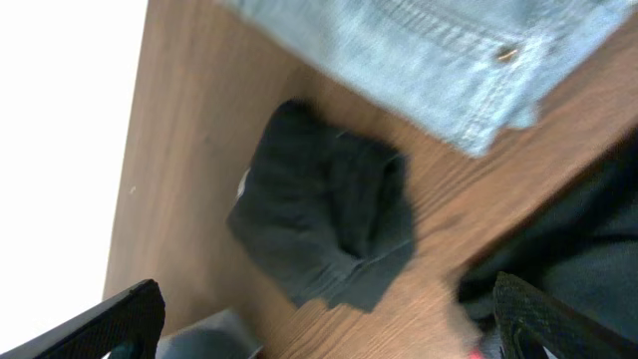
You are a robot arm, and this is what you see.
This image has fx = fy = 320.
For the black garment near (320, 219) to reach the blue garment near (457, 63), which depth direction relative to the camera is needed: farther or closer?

closer

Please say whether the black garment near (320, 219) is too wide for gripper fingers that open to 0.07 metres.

Yes

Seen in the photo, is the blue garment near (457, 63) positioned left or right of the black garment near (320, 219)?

right

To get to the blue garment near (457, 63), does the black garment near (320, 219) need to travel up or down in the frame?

up

